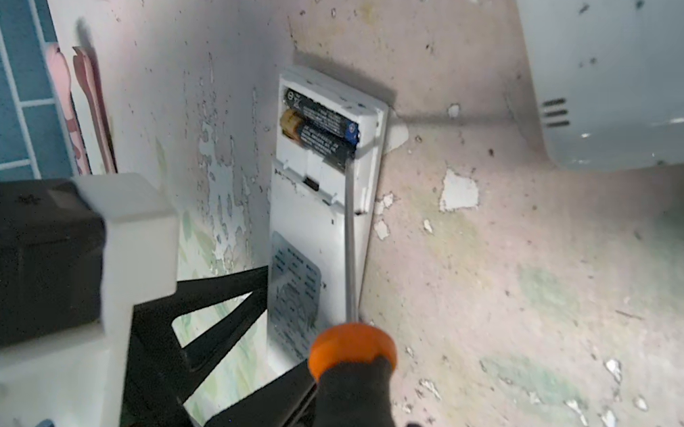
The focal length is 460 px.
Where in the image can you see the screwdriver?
[354, 346]

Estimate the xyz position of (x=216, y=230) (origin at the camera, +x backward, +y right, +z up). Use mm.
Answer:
(-308, -83, -11)

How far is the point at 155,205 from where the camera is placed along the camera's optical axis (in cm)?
13.1

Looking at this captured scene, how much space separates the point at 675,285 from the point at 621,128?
42mm

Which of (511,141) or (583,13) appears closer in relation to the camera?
(583,13)

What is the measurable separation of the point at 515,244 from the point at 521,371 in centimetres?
4.1

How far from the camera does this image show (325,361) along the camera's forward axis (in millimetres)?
98

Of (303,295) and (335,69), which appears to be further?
(303,295)

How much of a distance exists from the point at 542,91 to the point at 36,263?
4.96 inches

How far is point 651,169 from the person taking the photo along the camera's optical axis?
4.20 inches

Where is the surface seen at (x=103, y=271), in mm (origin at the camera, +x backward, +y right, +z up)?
(-124, -64, -14)

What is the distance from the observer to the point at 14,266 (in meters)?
0.11

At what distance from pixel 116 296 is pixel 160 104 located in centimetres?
23.2

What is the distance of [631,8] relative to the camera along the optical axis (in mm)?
86

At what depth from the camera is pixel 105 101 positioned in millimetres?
427

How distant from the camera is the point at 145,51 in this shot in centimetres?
32.5

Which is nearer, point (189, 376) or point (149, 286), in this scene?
point (149, 286)

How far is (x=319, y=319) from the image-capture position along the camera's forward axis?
0.665 ft
